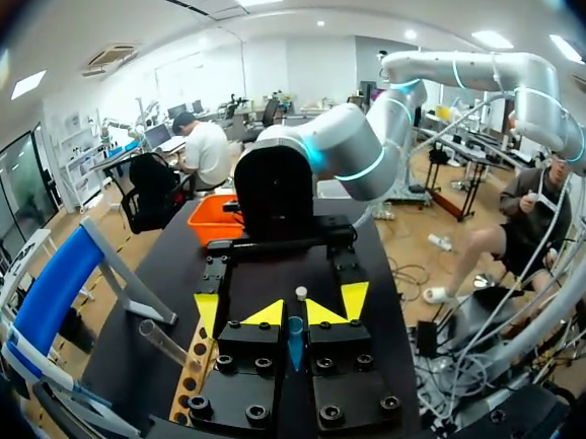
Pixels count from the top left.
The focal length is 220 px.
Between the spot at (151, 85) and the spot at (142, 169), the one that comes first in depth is the spot at (142, 169).
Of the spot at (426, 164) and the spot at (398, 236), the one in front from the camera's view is the spot at (398, 236).
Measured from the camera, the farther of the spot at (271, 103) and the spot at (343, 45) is the spot at (343, 45).
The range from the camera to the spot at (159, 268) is fifty centimetres.
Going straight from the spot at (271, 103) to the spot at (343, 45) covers two hundred ninety-one centimetres.
